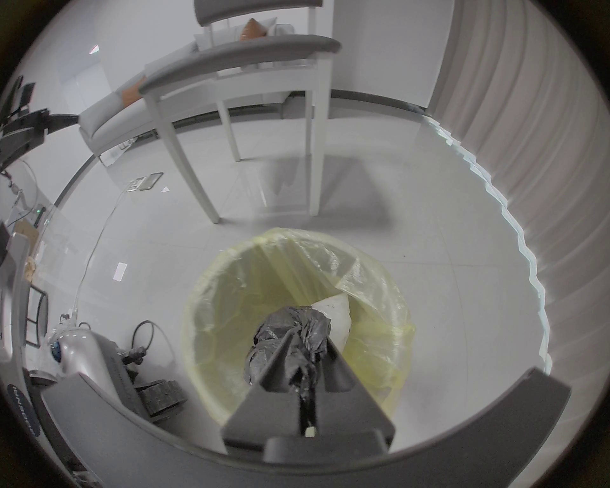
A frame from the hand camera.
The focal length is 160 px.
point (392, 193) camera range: 58.5 cm
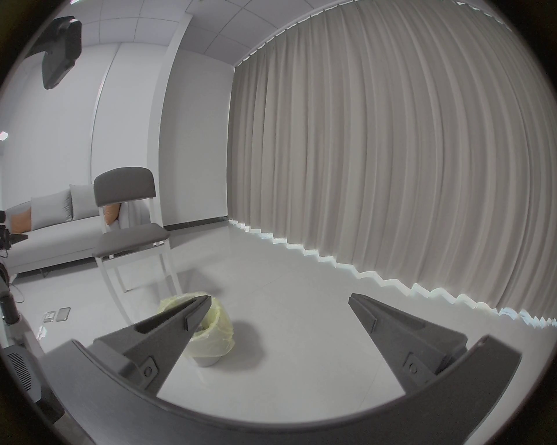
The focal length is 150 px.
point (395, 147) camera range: 80.1 cm
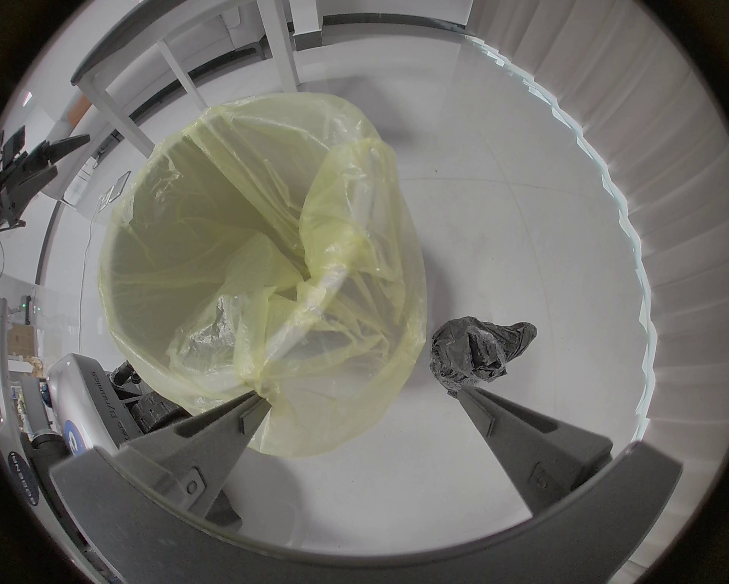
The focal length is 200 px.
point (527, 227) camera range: 34.9 cm
